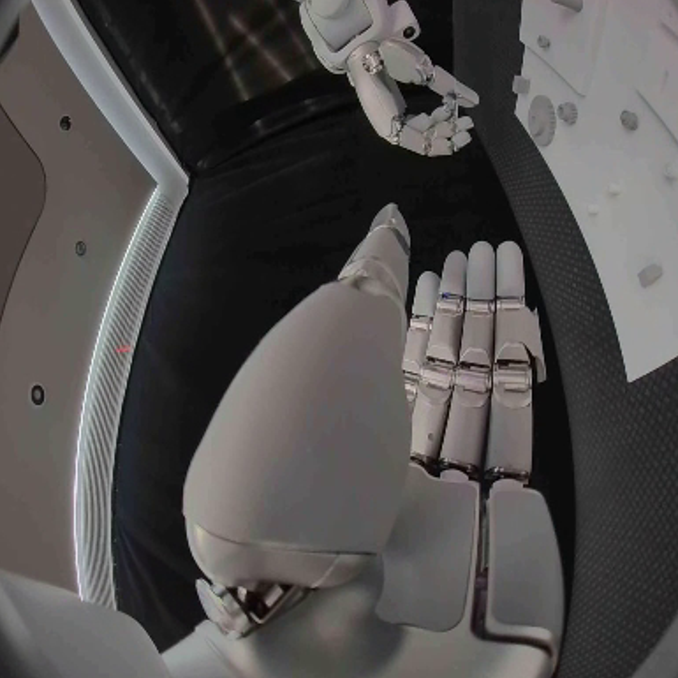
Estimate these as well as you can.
Input: distance from camera to the spot at pixel (340, 212)? Report lengths in cm.
Output: ~98 centimetres
Input: What's nearer the camera in this picture, the spot at pixel (213, 192) or the spot at pixel (409, 101)?
Output: the spot at pixel (409, 101)
Input: Camera-to-spot at pixel (265, 83) range? Report lengths in cm.
Output: ~100 centimetres
Input: From this vantage point, how far off is the spot at pixel (331, 122)? Report lengths in cm.
Output: ~118 centimetres
